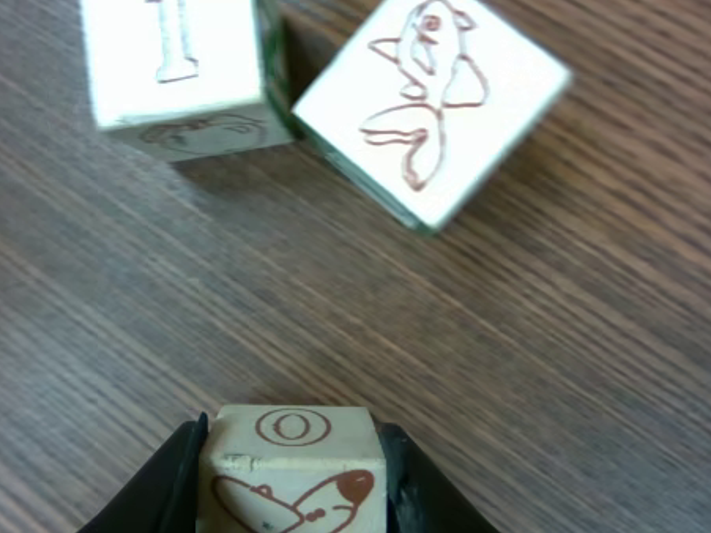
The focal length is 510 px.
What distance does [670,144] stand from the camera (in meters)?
0.107

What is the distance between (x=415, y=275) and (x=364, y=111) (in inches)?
1.62

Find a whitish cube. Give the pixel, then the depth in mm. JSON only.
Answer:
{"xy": [292, 450], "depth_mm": 81}

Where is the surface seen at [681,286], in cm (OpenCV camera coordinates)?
(6.3, 0.4, 10.7)

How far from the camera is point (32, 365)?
0.114m

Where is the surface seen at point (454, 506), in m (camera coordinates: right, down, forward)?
(0.012, 0.030, 0.066)

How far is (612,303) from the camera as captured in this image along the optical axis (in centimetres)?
10.8

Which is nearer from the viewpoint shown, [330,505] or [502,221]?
[330,505]

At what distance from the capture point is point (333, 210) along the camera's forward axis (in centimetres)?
11.0

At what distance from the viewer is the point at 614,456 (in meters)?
0.108

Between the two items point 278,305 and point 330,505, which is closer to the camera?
point 330,505

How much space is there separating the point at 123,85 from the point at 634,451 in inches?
4.64

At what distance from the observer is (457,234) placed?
0.109 meters

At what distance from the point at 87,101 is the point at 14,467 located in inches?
3.54

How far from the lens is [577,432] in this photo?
108 mm

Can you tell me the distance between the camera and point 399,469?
0.256 feet

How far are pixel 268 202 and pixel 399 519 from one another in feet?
0.218

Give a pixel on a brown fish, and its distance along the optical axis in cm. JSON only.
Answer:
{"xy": [428, 95], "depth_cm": 7.8}
